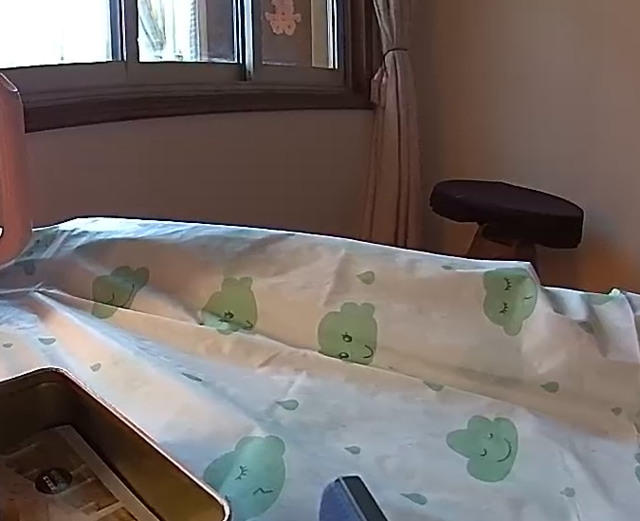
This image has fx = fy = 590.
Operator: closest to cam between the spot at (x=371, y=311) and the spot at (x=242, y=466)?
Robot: The spot at (x=242, y=466).
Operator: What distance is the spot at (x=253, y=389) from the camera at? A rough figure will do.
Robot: 360 mm.
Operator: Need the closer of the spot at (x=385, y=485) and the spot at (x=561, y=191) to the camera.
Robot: The spot at (x=385, y=485).
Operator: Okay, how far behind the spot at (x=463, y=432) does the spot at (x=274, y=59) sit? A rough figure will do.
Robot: 1713 mm.
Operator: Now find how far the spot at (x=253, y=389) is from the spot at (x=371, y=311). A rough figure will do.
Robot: 109 mm.
